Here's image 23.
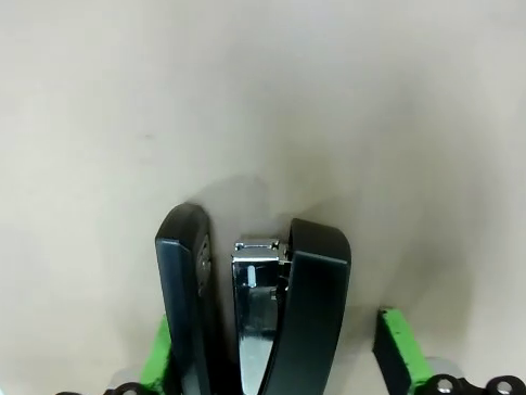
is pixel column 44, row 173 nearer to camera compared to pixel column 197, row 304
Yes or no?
no

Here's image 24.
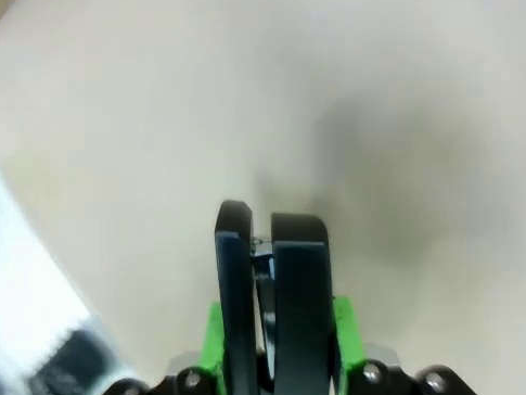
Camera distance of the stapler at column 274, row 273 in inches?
4.9

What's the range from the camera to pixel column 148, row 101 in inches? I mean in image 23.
4.9

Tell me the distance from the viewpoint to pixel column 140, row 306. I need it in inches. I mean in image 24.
8.9

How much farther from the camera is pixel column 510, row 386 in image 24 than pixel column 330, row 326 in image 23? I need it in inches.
3.2

